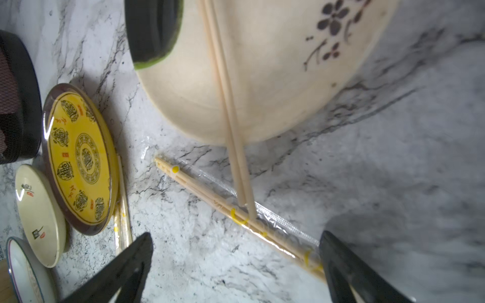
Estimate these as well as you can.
Operator: how much left or right till im lined up with the small cream plate near (43, 220)
(in centimeters)
Robot: 33.2 left
Operator: If the end effector travels 30 cm straight along where it's pointed, does it stop short of the small cream plate near (43, 220)? Write 1 for yes and 0 for no.
Robot: 0
